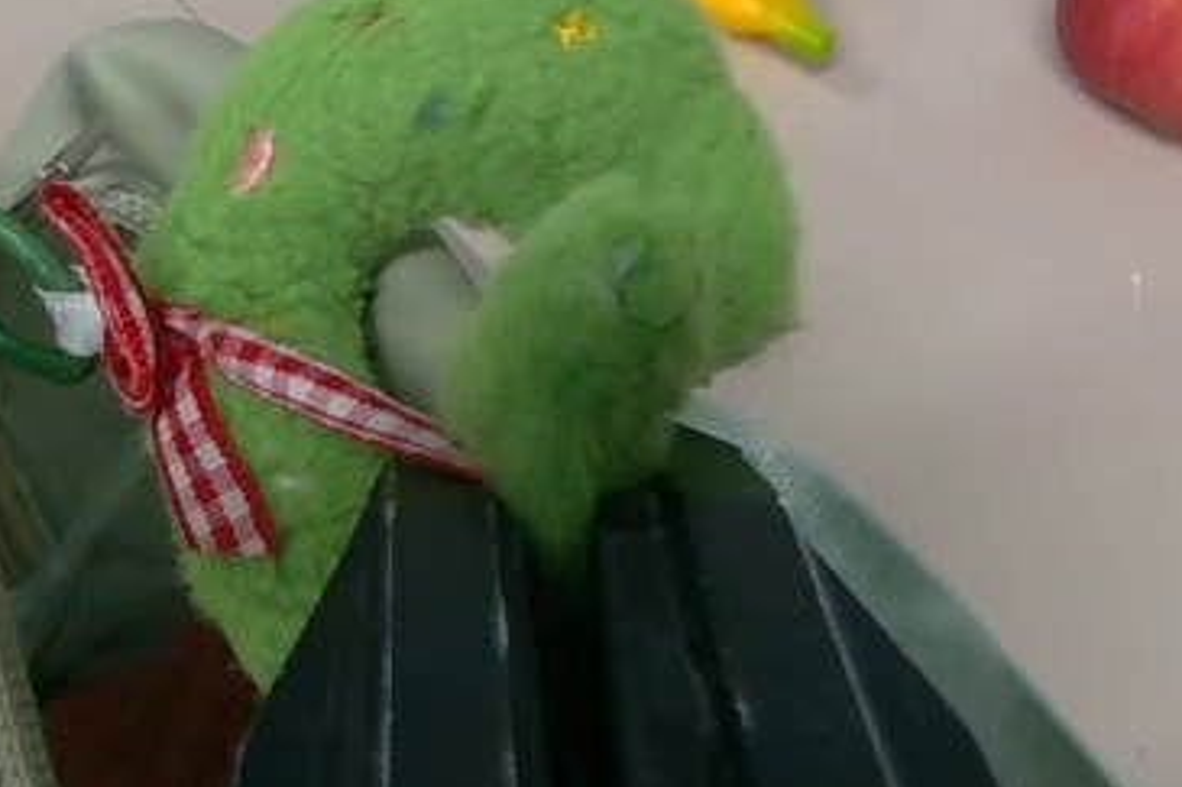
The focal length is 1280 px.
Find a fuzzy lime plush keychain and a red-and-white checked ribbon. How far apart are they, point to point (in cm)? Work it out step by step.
Fuzzy lime plush keychain: at (513, 79), depth ≈ 9.3 cm
Red-and-white checked ribbon: at (160, 351), depth ≈ 9.8 cm
Offset across the image ≈ 3.3 cm
Depth offset = 9.8 - 9.3 = 0.5 cm
Straight-line distance = √(offset across the image² + depth offset²) = √(3.3² + 0.5²) = 3.3 cm
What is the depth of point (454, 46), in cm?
9.5
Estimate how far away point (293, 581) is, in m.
0.093
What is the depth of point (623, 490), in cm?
8.0
